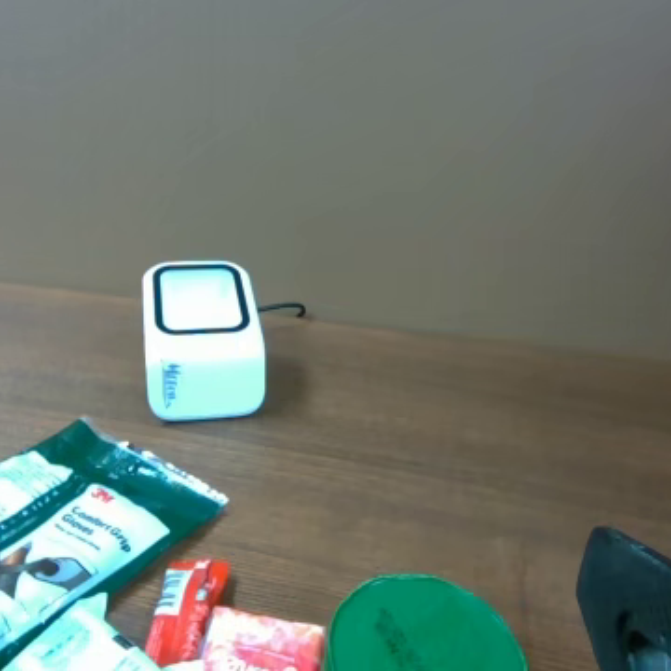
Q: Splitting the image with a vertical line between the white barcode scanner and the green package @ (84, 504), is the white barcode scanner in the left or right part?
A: Right.
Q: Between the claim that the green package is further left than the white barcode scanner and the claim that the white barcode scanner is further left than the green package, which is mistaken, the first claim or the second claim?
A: The second claim.
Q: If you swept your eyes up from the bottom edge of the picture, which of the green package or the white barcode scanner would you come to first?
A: The green package.
